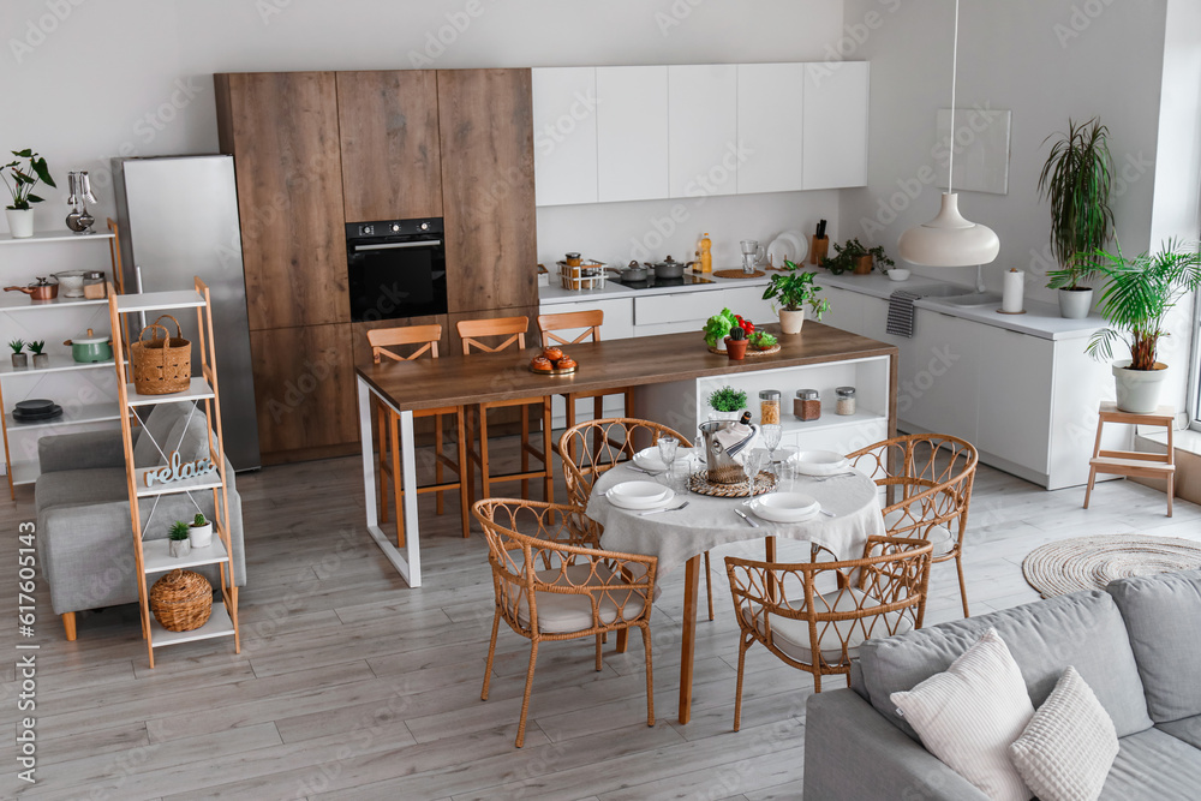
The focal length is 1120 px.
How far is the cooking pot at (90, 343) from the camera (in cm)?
637.1
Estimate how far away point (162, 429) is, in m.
5.30
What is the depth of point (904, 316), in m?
7.31
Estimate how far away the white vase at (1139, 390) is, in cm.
609.8
